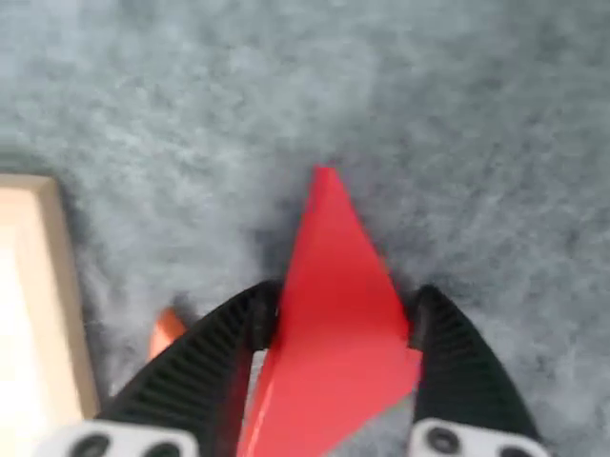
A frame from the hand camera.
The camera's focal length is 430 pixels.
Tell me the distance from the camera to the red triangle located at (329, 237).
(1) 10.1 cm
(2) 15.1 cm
(1) 10.1 cm
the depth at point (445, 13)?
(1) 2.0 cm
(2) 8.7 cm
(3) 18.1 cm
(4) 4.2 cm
(2) 8.7 cm
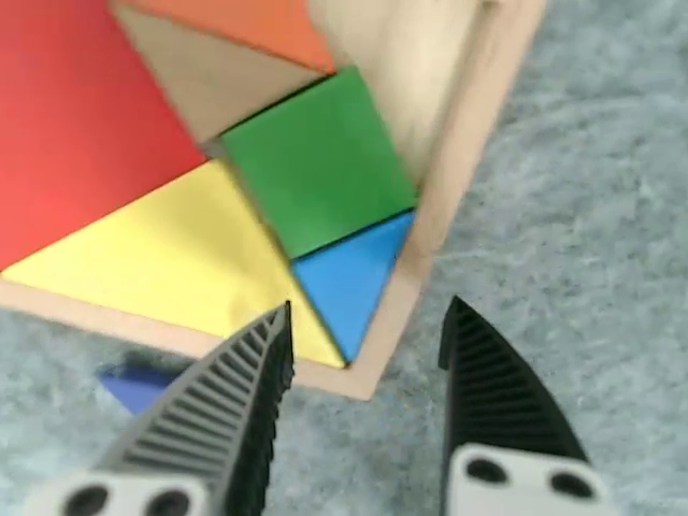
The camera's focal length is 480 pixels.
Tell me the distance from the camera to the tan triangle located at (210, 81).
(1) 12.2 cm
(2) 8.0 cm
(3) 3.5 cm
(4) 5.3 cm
(1) 12.2 cm
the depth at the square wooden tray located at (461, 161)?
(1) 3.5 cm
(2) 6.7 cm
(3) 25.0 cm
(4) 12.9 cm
(4) 12.9 cm
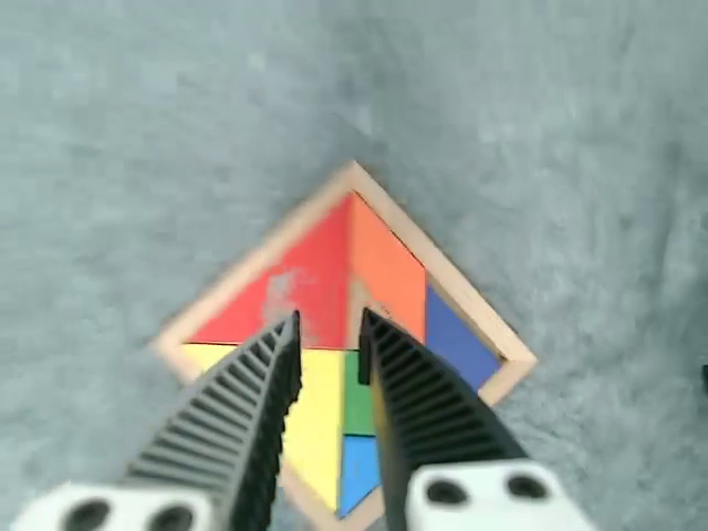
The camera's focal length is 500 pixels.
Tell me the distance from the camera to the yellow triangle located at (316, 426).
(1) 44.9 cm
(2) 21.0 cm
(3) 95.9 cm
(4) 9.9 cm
(2) 21.0 cm
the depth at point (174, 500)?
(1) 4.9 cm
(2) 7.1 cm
(2) 7.1 cm
